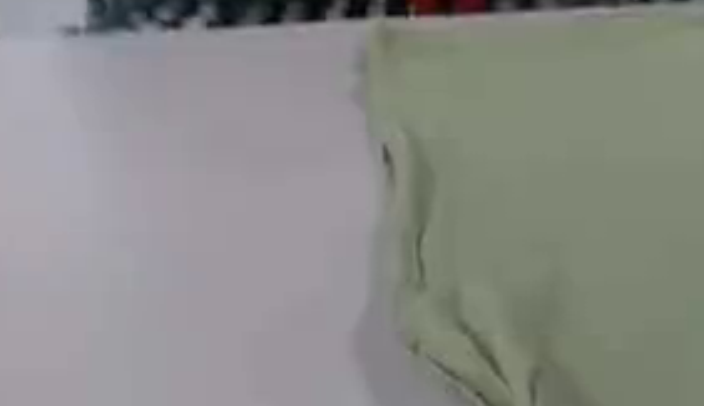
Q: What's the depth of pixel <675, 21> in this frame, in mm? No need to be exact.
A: 594
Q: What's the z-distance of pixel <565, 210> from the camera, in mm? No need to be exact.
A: 378
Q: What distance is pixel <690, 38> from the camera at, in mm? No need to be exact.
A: 561
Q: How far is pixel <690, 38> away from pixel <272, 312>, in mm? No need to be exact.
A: 386
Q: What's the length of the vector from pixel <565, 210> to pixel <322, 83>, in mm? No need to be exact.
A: 226
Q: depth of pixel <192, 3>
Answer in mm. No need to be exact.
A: 1530
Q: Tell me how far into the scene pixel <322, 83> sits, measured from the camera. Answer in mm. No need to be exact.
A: 552
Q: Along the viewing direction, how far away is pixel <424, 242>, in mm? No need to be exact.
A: 367
